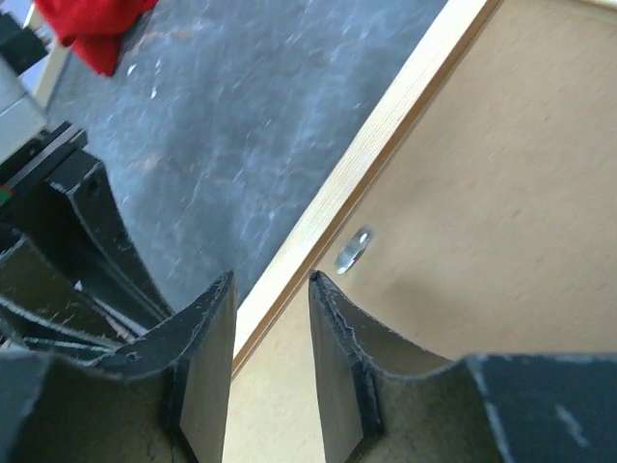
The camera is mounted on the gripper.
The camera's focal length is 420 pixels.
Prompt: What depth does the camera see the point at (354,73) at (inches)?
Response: 8 inches

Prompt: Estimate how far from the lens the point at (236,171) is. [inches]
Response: 10 inches

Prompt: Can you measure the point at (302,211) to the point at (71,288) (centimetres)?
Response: 11 centimetres

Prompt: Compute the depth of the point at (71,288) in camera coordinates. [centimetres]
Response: 16 centimetres

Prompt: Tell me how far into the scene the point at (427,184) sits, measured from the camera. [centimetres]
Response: 17 centimetres

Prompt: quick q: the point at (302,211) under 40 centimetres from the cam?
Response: yes

